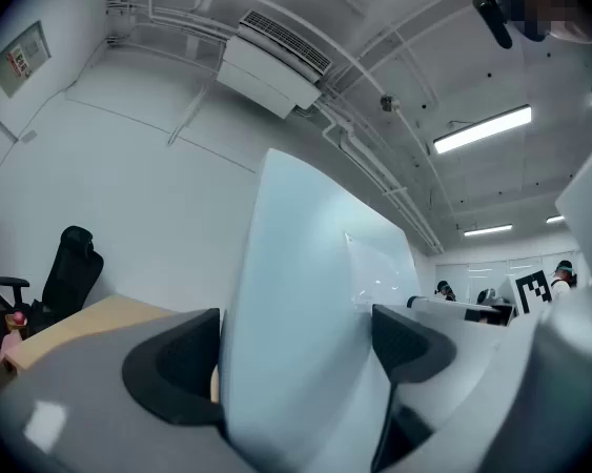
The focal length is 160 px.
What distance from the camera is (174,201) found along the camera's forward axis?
1083 mm

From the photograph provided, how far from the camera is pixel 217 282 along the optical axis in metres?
1.208

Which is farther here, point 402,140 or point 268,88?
point 402,140

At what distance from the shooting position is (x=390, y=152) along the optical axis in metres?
2.077

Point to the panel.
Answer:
(303, 313)

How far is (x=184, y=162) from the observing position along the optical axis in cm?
114.3

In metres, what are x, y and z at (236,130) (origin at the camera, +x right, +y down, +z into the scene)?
(-0.642, -1.118, 1.444)

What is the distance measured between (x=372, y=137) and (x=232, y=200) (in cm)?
197.6

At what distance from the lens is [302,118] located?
1.996 metres

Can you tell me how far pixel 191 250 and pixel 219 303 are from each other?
18.88 inches

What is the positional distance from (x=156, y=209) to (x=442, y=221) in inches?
239.68

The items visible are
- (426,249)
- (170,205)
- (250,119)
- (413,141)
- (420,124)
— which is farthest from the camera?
(426,249)

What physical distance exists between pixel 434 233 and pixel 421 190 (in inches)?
49.55

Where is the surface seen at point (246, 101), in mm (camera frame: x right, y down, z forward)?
(-617, -1651, 1547)

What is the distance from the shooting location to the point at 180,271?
1064 millimetres

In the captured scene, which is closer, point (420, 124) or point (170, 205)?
point (170, 205)

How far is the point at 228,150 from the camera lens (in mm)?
1371

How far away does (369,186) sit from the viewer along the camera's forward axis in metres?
2.686
